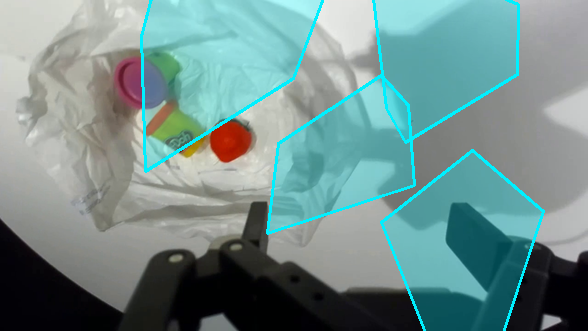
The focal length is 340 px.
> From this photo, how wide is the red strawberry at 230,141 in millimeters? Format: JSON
{"answer_mm": 46}
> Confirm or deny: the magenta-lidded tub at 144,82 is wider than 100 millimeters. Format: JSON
{"answer": false}
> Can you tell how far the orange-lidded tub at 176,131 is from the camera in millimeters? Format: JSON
{"answer_mm": 371}
